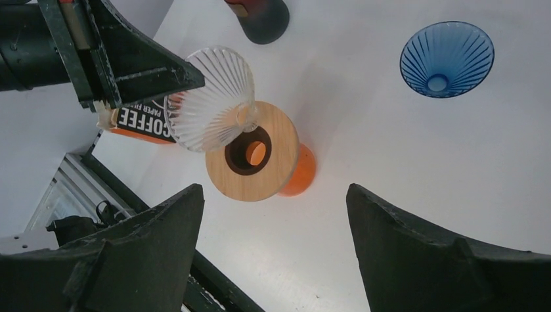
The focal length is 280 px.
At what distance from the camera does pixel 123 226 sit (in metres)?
0.089

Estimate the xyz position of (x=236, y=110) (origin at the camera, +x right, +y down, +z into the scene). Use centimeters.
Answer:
(-4.3, -5.1, 31.7)

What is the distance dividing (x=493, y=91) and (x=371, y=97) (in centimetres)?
15.4

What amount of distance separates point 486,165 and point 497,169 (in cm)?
1.2

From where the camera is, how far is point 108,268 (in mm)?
64

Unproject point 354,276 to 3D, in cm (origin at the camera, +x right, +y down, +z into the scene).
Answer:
(11.1, 16.7, 39.0)

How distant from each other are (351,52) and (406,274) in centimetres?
43.0

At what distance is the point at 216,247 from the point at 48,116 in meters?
0.495

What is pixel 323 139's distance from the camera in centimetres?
44.4

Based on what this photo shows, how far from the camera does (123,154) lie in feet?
2.014

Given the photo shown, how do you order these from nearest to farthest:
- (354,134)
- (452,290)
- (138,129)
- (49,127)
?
(452,290)
(354,134)
(138,129)
(49,127)

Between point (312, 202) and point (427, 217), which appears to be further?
point (312, 202)

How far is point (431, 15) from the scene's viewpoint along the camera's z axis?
1.353 ft

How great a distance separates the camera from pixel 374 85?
1.403 feet

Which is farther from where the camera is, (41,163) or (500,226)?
(41,163)

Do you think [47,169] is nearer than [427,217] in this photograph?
No

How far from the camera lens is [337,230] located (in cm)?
41.1

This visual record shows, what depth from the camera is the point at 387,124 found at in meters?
0.410

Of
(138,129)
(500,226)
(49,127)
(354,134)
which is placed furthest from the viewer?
(49,127)

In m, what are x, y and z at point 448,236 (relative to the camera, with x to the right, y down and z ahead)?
(0.049, 0.023, 0.079)

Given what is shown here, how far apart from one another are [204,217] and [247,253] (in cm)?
10.4

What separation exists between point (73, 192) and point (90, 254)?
2.379 feet

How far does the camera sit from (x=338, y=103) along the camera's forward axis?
1.460 feet
